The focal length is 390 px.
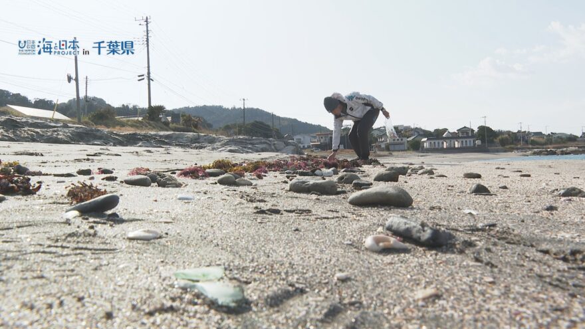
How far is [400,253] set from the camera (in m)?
1.76

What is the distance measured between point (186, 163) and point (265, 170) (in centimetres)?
392

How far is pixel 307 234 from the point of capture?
2.19m

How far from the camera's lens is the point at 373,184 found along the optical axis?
5113 millimetres

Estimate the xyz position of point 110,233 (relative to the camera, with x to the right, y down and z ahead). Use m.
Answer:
(-0.94, 0.36, 2.00)

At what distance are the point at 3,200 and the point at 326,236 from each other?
2.48m

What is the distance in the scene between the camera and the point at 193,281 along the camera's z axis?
1354 mm

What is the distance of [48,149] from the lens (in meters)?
11.1

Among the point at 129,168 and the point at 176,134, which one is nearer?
the point at 129,168

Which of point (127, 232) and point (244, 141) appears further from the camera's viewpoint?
point (244, 141)

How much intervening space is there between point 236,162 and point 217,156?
11.3ft

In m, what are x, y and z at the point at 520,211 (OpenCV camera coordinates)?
(1.73, 0.35, 2.94)

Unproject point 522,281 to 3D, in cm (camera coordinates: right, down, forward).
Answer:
(83, 42, 140)

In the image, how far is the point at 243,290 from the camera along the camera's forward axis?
1.32m

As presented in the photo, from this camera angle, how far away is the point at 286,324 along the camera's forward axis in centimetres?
112

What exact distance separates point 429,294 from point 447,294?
6 cm

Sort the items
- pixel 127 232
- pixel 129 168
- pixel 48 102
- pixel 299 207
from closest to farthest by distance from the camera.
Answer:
pixel 127 232 < pixel 299 207 < pixel 129 168 < pixel 48 102

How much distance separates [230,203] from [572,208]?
2.72 metres

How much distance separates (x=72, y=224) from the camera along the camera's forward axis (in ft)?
7.00

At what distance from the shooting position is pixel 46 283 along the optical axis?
1285 mm

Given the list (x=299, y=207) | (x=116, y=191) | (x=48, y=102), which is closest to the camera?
(x=299, y=207)

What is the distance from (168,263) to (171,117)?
240 feet
